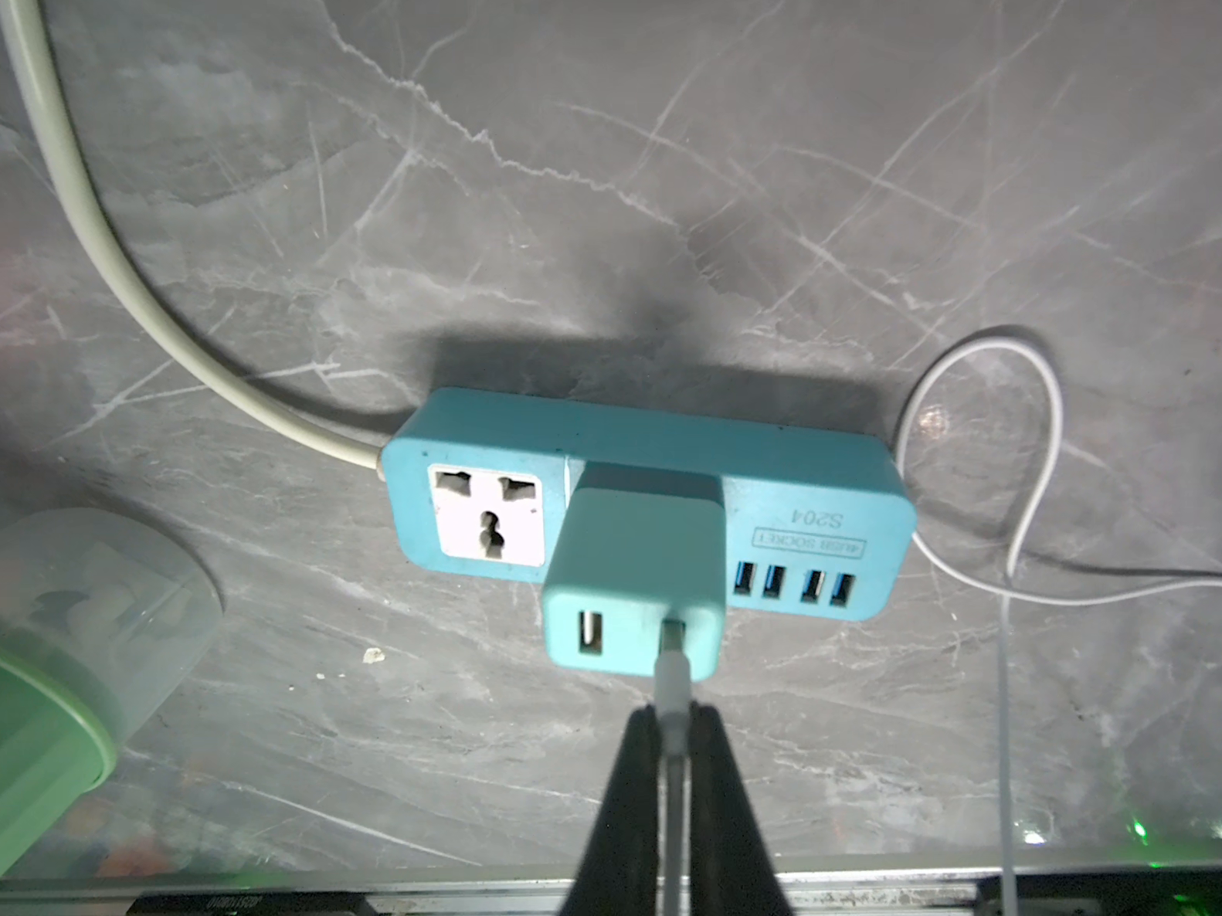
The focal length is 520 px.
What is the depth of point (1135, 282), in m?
0.145
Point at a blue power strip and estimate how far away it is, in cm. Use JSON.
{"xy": [819, 512], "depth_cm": 14.9}
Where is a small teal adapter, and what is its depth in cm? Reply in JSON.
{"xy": [660, 515], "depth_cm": 13.3}
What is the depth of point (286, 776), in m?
0.303
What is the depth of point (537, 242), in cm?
15.0
